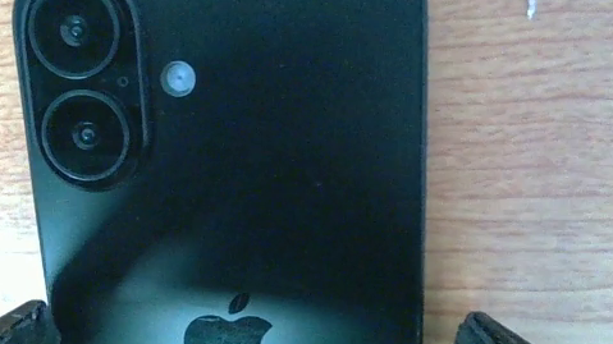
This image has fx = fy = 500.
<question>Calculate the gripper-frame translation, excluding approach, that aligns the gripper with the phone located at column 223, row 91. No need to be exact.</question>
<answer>left by 6 millimetres, then up by 43 millimetres</answer>
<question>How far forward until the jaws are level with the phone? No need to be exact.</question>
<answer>12 millimetres</answer>
